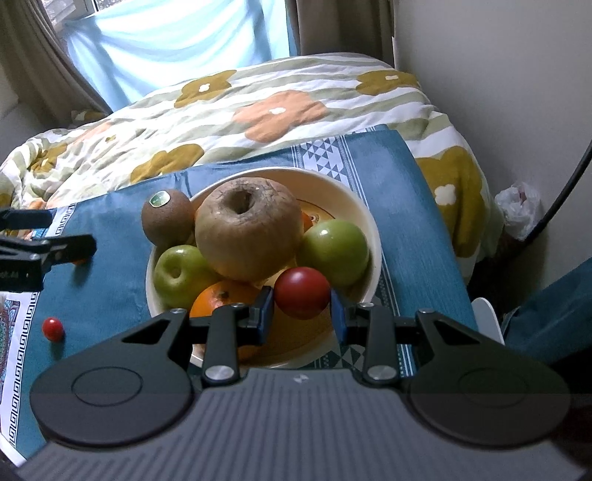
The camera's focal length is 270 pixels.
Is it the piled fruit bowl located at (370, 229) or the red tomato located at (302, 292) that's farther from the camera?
The piled fruit bowl, it's more distant.

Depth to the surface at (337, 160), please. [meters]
0.321 meters or so.

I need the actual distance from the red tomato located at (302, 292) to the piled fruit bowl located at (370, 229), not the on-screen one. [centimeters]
Just about 10.3 centimeters.

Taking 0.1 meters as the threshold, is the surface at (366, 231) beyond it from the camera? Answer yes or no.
yes

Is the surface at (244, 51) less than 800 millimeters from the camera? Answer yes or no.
no

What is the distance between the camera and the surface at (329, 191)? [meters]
It's 0.255 meters away.

